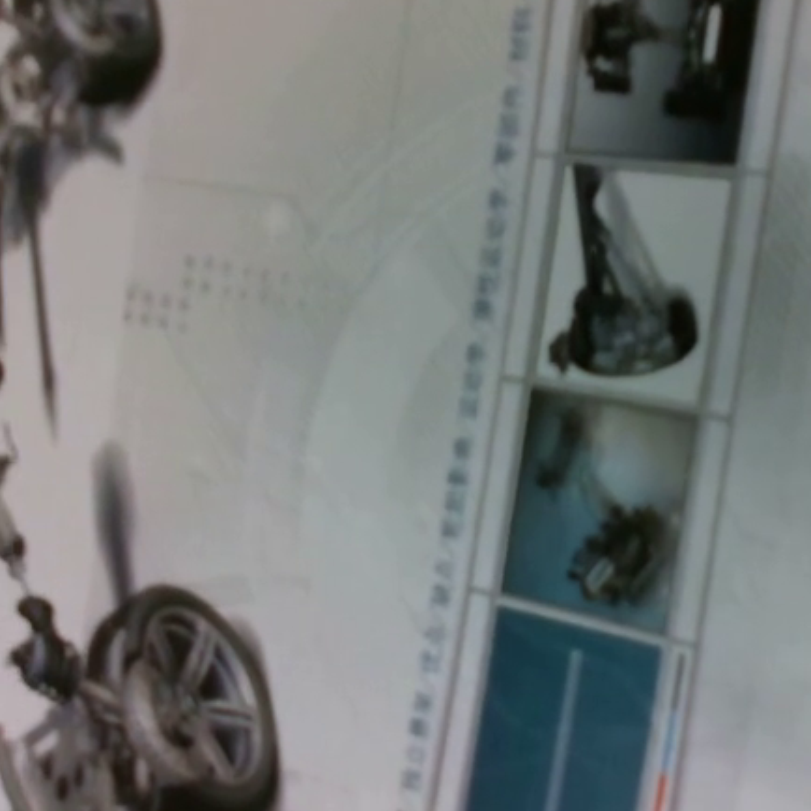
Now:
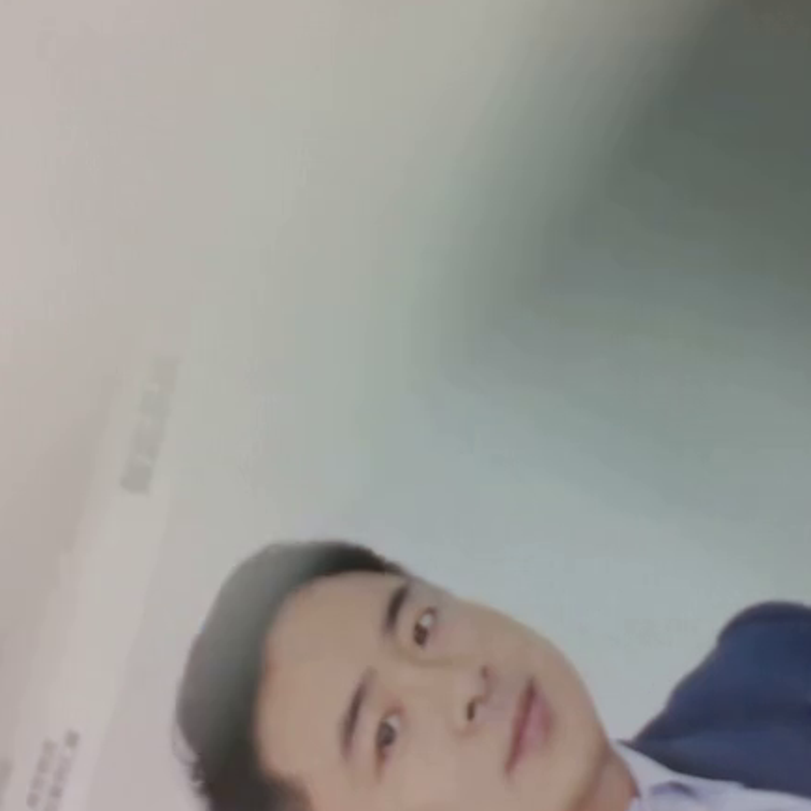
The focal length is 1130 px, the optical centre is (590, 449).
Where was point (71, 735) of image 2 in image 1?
out of view
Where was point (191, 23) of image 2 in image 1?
out of view
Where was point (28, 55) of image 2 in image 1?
out of view
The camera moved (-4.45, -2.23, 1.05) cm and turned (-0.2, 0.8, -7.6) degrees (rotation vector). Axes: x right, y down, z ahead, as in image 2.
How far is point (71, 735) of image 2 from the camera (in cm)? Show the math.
Same point in image 1: out of view, so can't triangulate
Depth by eye: about 17.3 cm
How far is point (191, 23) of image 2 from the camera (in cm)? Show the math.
Same point in image 1: out of view, so can't triangulate
Depth by eye: about 16.8 cm
